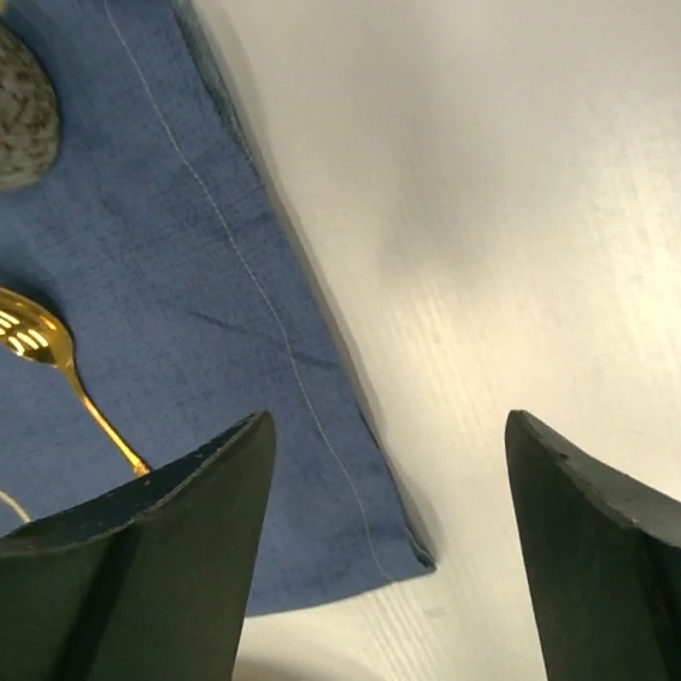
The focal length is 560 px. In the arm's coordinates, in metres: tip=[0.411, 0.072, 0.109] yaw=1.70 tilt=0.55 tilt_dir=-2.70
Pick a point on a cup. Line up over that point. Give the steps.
Cup: pixel (3, 114)
Where the gripper would land: (429, 323)
Offset right in the picture ≈ -0.143 m
Offset up in the picture ≈ 0.077 m
Picture right, in the arm's axes = (cos(yaw), sin(yaw)) = (cos(1.70), sin(1.70)) = (-0.129, 0.992)
Picture up, in the arm's axes = (-sin(yaw), cos(yaw)) = (-0.992, -0.129)
Move = offset right · picture right + offset up · picture up = -0.143 · (-0.129, 0.992) + 0.077 · (-0.992, -0.129) = (-0.058, -0.152) m
Goal = tip + move = (0.411, 0.072) + (-0.058, -0.152) = (0.353, -0.080) m
Length of the move = √((-0.058)² + (-0.152)²) = 0.163 m
Lined up already (within 0.02 m)? 0.163 ≥ 0.02, so no
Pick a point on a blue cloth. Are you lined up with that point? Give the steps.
Blue cloth: pixel (149, 237)
Where the gripper would land: (429, 323)
Offset right in the picture ≈ -0.117 m
Offset up in the picture ≈ 0.031 m
Picture right, in the arm's axes = (cos(yaw), sin(yaw)) = (cos(1.70), sin(1.70)) = (-0.129, 0.992)
Picture up, in the arm's axes = (-sin(yaw), cos(yaw)) = (-0.992, -0.129)
Move = offset right · picture right + offset up · picture up = -0.117 · (-0.129, 0.992) + 0.031 · (-0.992, -0.129) = (-0.016, -0.120) m
Goal = tip + move = (0.411, 0.072) + (-0.016, -0.120) = (0.395, -0.048) m
Length of the move = √((-0.016)² + (-0.120)²) = 0.121 m
Lined up (within 0.02 m)? 0.121 ≥ 0.02, so no
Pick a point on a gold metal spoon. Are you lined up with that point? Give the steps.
Gold metal spoon: pixel (23, 325)
Where the gripper would land: (429, 323)
Offset right in the picture ≈ -0.177 m
Offset up in the picture ≈ -0.007 m
Picture right, in the arm's axes = (cos(yaw), sin(yaw)) = (cos(1.70), sin(1.70)) = (-0.129, 0.992)
Picture up, in the arm's axes = (-sin(yaw), cos(yaw)) = (-0.992, -0.129)
Move = offset right · picture right + offset up · picture up = -0.177 · (-0.129, 0.992) + (-0.007) · (-0.992, -0.129) = (0.030, -0.175) m
Goal = tip + move = (0.411, 0.072) + (0.030, -0.175) = (0.441, -0.103) m
Length of the move = √(0.030² + (-0.175)²) = 0.178 m
Lined up (within 0.02 m)? 0.178 ≥ 0.02, so no
